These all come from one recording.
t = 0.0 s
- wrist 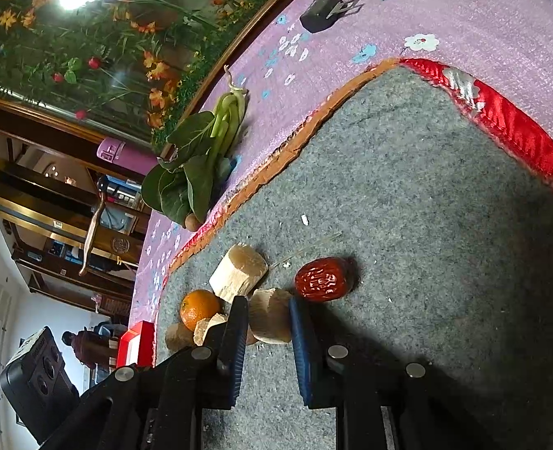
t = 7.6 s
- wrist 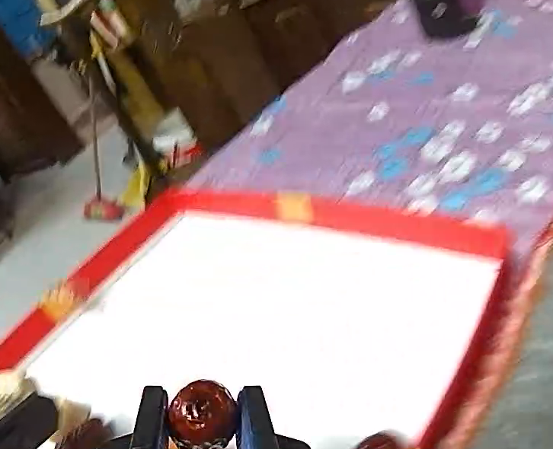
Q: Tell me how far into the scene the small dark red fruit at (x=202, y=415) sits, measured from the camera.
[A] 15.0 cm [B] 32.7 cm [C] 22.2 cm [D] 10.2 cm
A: D
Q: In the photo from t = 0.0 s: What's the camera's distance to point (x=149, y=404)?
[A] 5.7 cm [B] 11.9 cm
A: A
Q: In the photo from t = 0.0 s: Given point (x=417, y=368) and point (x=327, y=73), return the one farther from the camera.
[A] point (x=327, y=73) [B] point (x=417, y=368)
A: A
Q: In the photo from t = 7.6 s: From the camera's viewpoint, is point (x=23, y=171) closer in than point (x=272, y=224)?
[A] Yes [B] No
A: B
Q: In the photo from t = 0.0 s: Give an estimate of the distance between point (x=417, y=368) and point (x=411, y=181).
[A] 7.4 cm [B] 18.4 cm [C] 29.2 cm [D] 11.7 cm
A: A
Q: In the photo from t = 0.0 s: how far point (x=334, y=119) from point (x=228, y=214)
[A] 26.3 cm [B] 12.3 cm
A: B
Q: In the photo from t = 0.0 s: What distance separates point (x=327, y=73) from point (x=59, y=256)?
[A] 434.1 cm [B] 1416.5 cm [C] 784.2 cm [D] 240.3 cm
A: A
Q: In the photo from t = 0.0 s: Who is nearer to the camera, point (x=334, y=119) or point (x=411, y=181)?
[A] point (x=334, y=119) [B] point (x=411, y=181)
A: B
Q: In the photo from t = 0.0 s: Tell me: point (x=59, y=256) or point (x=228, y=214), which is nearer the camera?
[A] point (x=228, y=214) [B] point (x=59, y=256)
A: A
